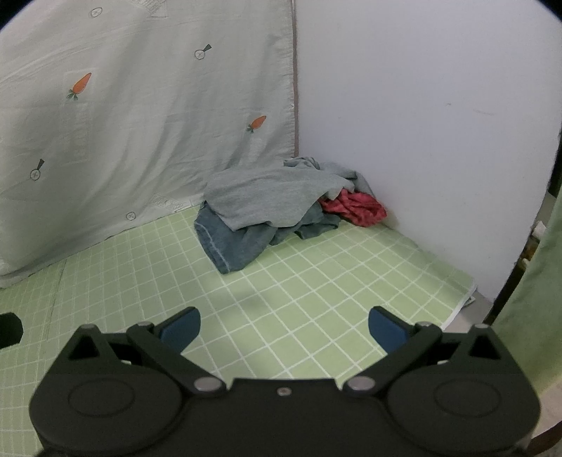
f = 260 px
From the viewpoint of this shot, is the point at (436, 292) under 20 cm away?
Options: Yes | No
No
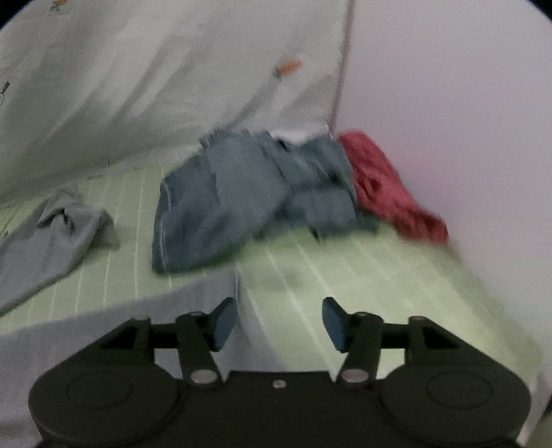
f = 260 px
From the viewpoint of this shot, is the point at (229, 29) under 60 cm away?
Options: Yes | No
Yes
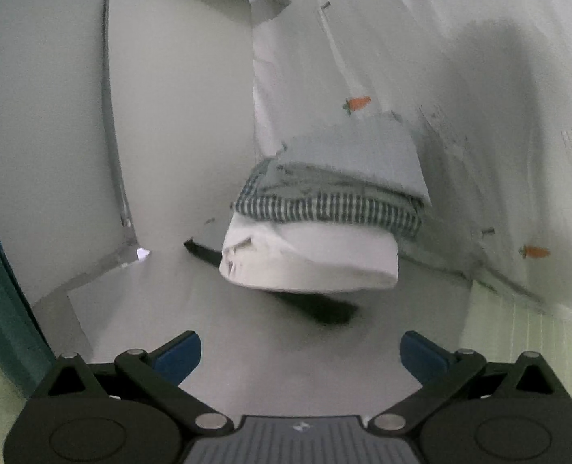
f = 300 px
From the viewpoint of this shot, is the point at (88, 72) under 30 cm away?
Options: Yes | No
No
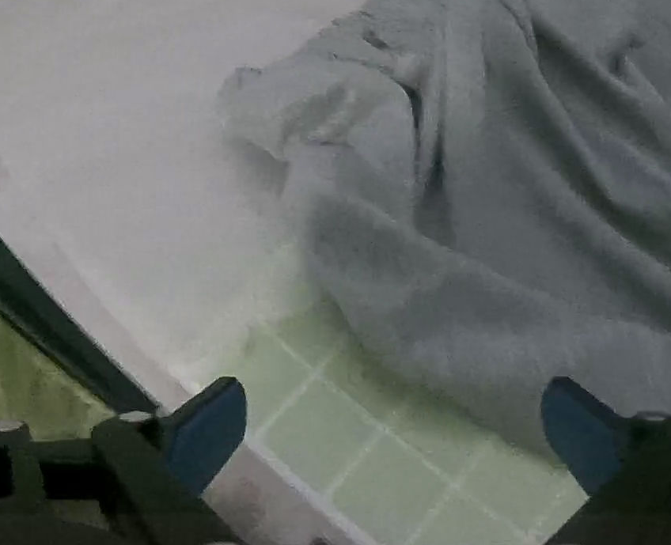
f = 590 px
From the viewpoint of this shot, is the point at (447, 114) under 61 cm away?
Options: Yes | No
Yes
